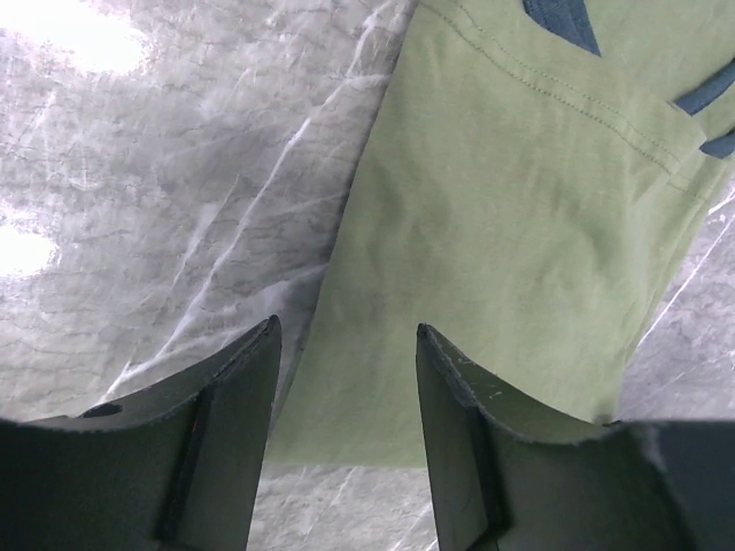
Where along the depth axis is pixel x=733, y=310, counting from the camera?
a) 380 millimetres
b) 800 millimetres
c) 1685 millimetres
a

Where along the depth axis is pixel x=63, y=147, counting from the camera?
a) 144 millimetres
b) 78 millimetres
a

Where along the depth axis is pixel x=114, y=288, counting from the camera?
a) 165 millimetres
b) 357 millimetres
a

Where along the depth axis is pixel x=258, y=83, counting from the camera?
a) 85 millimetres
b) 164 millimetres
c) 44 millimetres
b

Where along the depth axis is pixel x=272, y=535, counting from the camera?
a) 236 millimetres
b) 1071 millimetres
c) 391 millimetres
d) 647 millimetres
a

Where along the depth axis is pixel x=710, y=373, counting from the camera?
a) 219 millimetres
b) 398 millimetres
b

